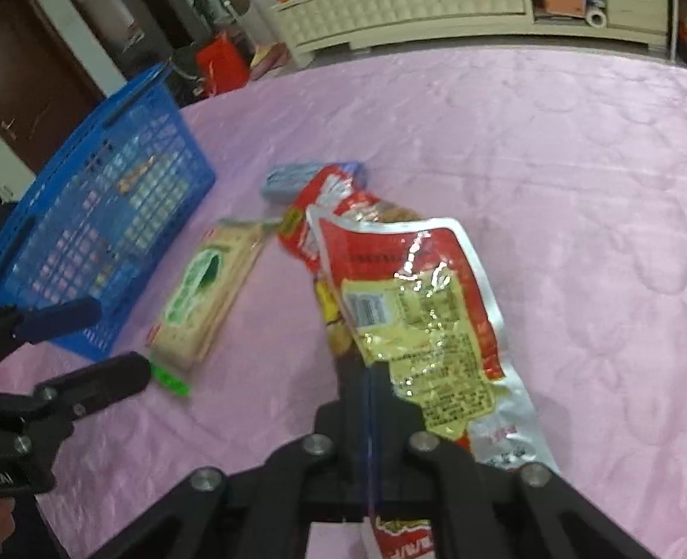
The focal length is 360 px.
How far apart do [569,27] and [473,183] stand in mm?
1343

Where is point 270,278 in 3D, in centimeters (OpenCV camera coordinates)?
(-4.4, -0.1, 21.7)

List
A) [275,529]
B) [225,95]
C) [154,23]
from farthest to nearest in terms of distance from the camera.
[154,23]
[225,95]
[275,529]

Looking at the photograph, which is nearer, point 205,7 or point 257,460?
point 257,460

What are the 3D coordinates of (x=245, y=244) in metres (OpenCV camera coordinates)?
(-0.064, -0.023, 0.229)

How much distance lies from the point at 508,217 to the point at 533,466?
144mm

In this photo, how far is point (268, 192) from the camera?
25.1cm

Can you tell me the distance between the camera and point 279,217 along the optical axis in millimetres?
247

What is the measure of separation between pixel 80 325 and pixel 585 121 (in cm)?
35.5

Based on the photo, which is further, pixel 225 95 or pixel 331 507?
pixel 225 95

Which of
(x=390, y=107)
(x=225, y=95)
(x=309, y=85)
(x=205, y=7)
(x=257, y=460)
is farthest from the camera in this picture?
(x=205, y=7)

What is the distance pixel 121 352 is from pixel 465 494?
269mm

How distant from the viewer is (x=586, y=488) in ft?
0.32

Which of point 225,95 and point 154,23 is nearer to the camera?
point 225,95

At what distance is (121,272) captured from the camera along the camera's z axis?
249 mm

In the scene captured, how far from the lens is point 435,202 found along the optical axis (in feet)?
0.66

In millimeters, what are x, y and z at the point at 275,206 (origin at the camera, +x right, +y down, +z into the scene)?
(-50, -53, 257)

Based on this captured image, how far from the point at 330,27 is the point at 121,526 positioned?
1.70m

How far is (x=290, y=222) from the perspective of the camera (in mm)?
226

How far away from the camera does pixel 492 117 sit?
22.6cm

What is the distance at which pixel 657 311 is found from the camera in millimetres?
117

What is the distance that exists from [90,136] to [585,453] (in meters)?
0.33

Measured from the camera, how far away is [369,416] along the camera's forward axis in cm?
9.3
